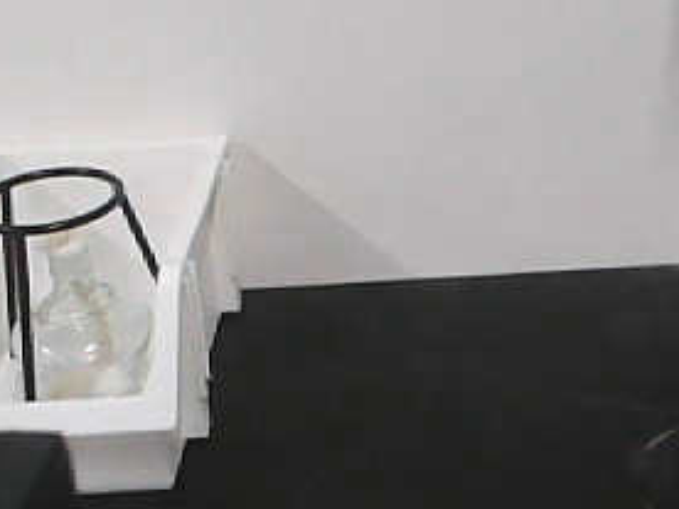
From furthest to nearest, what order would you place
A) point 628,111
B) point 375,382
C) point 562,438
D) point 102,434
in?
point 628,111 > point 375,382 > point 562,438 > point 102,434

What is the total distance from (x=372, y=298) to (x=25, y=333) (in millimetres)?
238

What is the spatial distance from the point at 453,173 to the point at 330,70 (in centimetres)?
10.6

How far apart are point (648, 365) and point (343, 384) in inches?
7.02

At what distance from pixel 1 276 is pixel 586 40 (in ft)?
1.28

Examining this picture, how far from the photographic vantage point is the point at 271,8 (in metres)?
0.75

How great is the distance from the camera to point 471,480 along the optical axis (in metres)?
0.63

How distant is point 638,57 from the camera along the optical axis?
0.75 meters

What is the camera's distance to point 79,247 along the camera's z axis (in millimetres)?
682

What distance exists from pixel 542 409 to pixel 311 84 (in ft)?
0.82

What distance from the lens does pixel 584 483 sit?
620 mm

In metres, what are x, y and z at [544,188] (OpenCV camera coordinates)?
(0.135, -0.044, 0.794)

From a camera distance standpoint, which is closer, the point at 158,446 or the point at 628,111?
the point at 158,446

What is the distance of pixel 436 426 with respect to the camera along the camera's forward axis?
67.4 cm

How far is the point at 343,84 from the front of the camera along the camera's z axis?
0.77 m

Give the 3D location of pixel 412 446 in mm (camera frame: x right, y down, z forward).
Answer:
(39, 103, 660)

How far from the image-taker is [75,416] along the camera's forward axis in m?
0.61

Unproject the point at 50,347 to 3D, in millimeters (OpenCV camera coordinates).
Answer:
(-156, 50, 681)

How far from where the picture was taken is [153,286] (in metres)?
0.72

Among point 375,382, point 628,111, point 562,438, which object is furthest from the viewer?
point 628,111

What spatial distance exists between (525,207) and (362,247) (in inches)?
4.41

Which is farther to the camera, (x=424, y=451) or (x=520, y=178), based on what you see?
(x=520, y=178)

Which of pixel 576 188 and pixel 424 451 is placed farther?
pixel 576 188
